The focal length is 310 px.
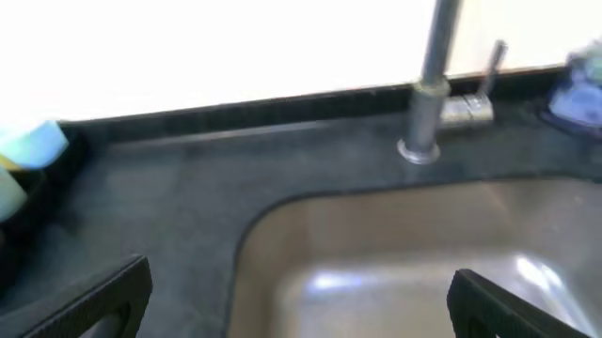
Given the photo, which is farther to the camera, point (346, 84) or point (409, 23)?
point (346, 84)

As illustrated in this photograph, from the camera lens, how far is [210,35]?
37.7 cm

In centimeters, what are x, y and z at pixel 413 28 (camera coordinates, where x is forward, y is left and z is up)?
(37.7, -14.0, 17.7)

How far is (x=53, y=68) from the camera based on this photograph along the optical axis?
400 millimetres

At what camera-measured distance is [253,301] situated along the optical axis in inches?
13.10

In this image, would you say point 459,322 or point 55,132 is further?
point 55,132

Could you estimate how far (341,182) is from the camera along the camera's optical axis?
1.205 ft

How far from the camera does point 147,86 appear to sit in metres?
0.421

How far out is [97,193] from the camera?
16.05 inches

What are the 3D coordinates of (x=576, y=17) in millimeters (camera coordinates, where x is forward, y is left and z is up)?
(377, -340, 190)

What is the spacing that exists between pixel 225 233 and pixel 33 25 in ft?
1.109

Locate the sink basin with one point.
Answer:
(423, 245)

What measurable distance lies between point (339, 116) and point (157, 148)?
0.273 meters

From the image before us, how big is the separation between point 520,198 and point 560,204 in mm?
44

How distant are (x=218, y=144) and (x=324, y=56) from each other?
0.630 ft

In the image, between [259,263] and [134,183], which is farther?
[134,183]

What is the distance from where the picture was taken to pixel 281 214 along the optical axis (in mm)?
364

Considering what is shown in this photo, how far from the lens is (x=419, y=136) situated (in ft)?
1.170
